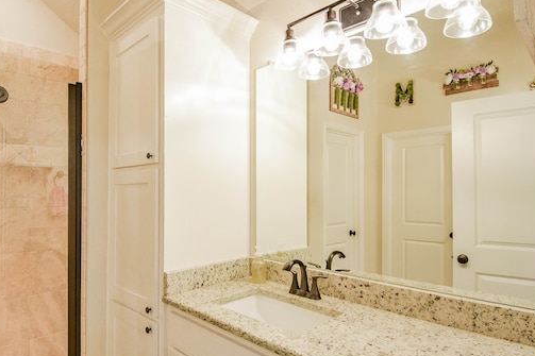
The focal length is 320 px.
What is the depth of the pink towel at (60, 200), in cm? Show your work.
Edges: (59, 184), (59, 215)
Physical size ≈ 23.3 cm
Apparent size = 215 - 184 = 31 px
Distance = focal length * physical size / apparent size = 320 * 23.3 / 31 = 240.5 cm
